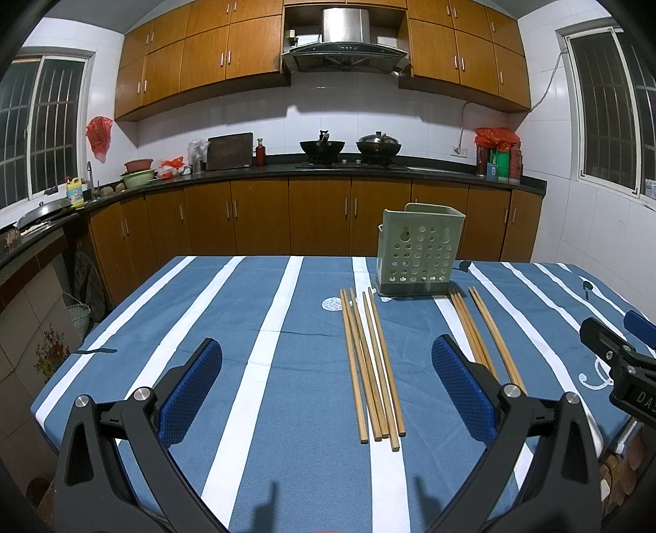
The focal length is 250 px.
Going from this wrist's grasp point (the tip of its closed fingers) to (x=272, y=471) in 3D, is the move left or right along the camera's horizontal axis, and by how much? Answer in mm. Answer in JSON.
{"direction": "left", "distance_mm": 45}

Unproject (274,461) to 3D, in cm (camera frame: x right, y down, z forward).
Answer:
(-4.4, 16.4, 16.2)

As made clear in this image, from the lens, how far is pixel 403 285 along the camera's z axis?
1.339 ft

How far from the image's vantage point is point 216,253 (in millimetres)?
1688

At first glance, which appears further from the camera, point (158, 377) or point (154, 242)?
point (154, 242)

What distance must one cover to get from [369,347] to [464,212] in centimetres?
157.4

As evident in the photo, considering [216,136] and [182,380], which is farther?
[216,136]

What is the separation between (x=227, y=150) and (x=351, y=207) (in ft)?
3.952

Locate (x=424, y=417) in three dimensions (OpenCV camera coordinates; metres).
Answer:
(0.095, 0.147, 0.201)

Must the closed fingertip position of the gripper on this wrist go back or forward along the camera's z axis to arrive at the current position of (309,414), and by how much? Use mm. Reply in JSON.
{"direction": "forward", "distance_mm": 82}

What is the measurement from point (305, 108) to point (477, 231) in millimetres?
1643

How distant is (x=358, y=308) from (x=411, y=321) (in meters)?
0.083

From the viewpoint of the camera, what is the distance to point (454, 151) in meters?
1.853

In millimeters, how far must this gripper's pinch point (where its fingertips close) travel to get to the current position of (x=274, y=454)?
139

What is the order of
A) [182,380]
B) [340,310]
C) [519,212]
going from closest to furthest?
1. [182,380]
2. [340,310]
3. [519,212]

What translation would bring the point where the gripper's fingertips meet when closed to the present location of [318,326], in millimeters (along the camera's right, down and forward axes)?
(-12, 48, 210)

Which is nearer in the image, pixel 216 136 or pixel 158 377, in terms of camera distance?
pixel 158 377

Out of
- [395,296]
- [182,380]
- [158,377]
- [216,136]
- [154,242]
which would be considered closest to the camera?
[182,380]

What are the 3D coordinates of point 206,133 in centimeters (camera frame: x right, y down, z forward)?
(-107.5, -118.7, 184.8)

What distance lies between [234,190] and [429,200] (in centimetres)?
125.9

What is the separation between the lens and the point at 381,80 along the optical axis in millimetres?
1649

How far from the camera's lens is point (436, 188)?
1467mm

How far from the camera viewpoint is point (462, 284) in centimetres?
44.6

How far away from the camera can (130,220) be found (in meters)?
1.374

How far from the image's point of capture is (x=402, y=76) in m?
1.527

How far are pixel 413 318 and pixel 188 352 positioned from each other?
0.318 m

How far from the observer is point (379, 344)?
12.08 inches
